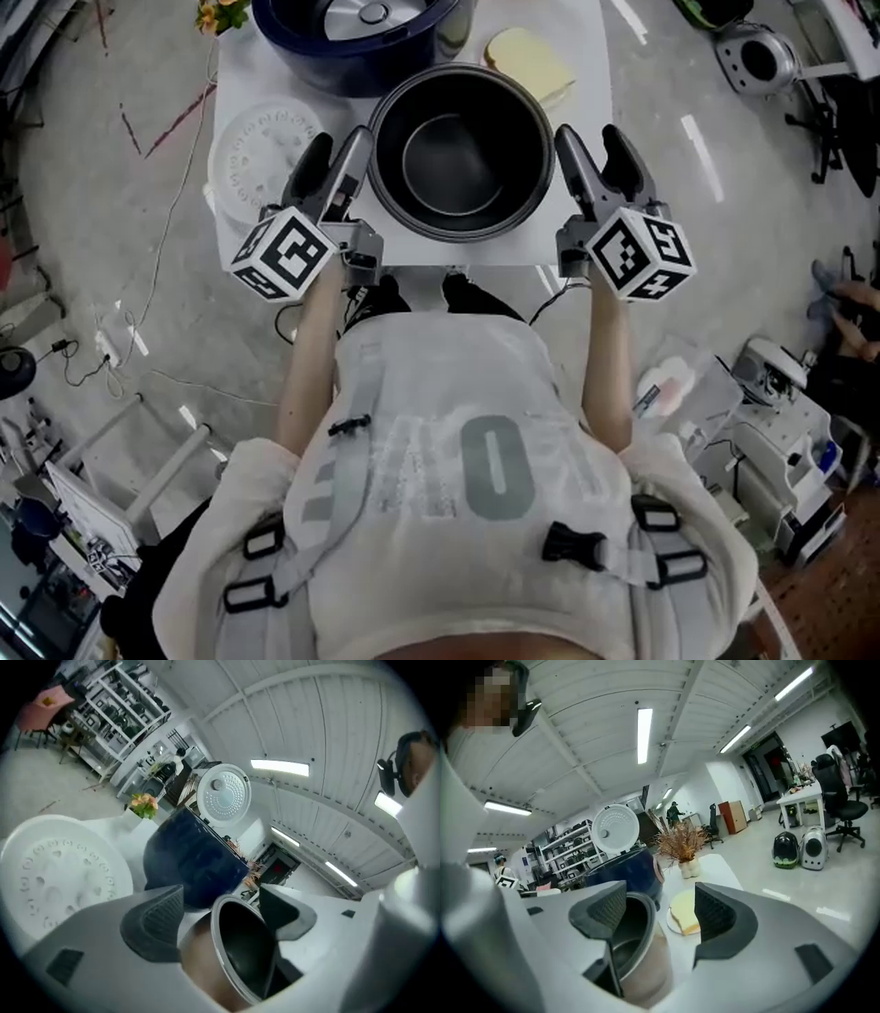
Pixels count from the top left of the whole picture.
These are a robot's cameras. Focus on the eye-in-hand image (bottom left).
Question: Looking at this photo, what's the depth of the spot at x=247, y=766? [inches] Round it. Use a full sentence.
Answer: The spot at x=247, y=766 sits 101 in from the camera.

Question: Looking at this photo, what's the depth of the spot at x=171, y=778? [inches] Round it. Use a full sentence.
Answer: The spot at x=171, y=778 sits 69 in from the camera.

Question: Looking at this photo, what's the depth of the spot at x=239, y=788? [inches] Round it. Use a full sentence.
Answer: The spot at x=239, y=788 sits 17 in from the camera.

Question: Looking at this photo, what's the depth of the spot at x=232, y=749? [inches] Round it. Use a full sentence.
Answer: The spot at x=232, y=749 sits 92 in from the camera.

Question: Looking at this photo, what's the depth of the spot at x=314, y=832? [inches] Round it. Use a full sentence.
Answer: The spot at x=314, y=832 sits 94 in from the camera.

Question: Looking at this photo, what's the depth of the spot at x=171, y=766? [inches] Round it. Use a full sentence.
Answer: The spot at x=171, y=766 sits 63 in from the camera.

